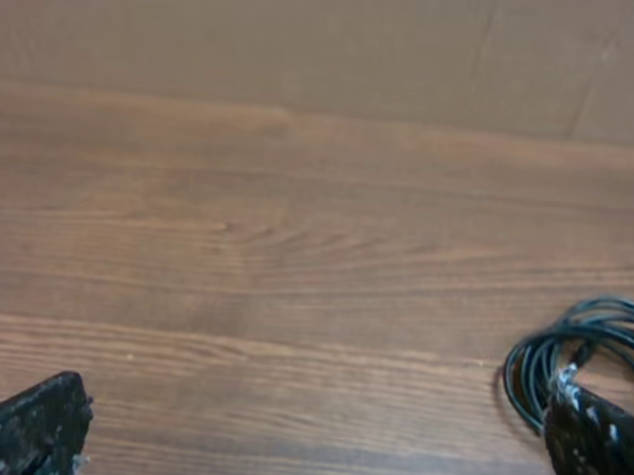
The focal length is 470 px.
[request] Please verify whether the lens is less than 28 centimeters from point column 553, row 287. Yes or no?
[reply] No.
[request] Work out which of point column 328, row 188 and point column 3, row 368 is closer to the camera.
[reply] point column 3, row 368
[request] How far is the plain brown wall at pixel column 292, row 47 from me, looking through this camera (cm)? Roughly is fine.
[reply] 57
